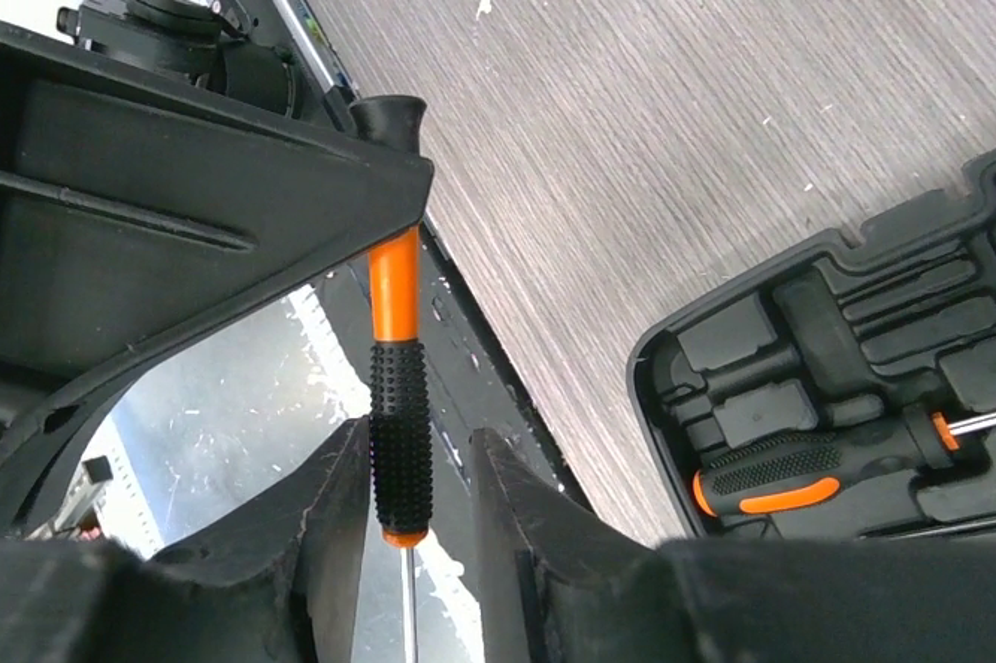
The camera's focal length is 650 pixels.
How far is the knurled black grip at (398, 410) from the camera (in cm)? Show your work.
Physical size ≈ 4.2 cm
Opposite edges: (396, 343), (403, 534)
Size in the image = √((403 − 396)² + (534 − 343)²) = 191 px
Depth = focal length × physical size / size in the image = 650 × 4.2 / 191 = 14.3 cm
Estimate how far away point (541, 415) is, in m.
0.380
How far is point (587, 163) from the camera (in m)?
0.333
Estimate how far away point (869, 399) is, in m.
0.256
